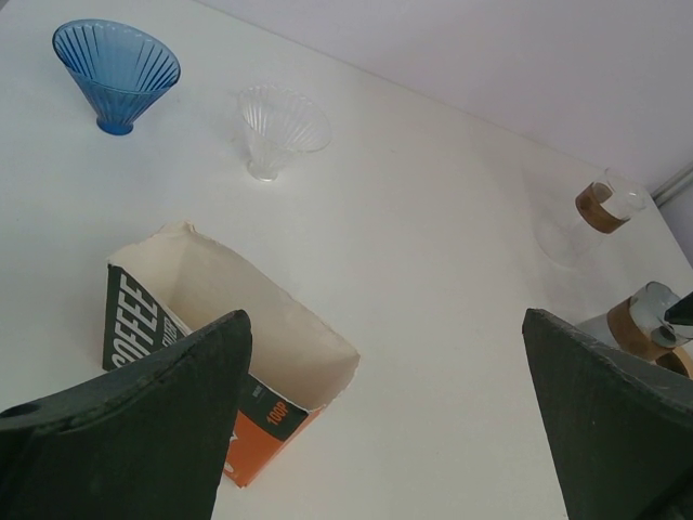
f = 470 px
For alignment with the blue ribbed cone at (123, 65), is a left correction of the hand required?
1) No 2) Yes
2)
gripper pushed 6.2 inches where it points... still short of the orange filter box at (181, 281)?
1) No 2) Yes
1)
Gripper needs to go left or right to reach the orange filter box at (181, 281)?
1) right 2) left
2)
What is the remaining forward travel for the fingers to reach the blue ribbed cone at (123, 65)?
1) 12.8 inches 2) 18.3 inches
1)
